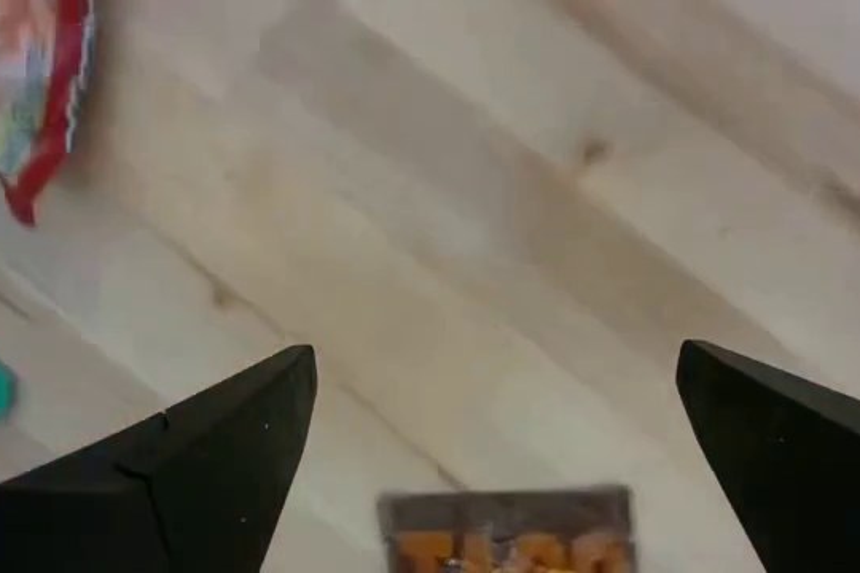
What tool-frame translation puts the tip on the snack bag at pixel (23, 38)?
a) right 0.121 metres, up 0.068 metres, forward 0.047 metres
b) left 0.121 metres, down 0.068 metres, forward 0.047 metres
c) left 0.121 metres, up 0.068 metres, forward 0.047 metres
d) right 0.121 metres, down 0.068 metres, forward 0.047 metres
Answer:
c) left 0.121 metres, up 0.068 metres, forward 0.047 metres
